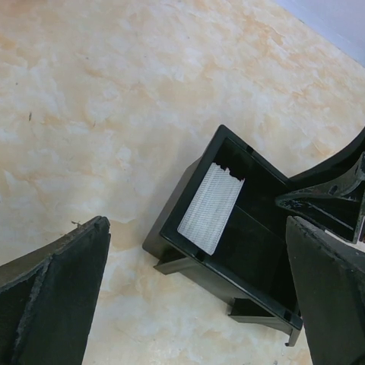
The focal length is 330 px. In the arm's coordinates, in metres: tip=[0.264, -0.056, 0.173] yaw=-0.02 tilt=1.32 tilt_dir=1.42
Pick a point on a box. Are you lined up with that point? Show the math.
Box: pixel (248, 251)
Spot straight below the gripper: (109, 273)
Gap right in the picture ≈ 0.137 m
Gap up in the picture ≈ 0.032 m
Picture right, in the arm's axes = (cos(yaw), sin(yaw)) = (cos(-0.02), sin(-0.02)) = (1.000, -0.020)
Picture up, in the arm's axes = (-sin(yaw), cos(yaw)) = (0.020, 1.000)
Move = gap right * picture right + gap up * picture up = 0.137 * (1.000, -0.020) + 0.032 * (0.020, 1.000) = (0.138, 0.029) m
Target = tip + move = (0.264, -0.056) + (0.138, 0.029) = (0.402, -0.027) m
Length of the move = sqrt(0.138^2 + 0.029^2) = 0.141 m
Lined up (within 0.02 m)? 0.141 >= 0.02, so no
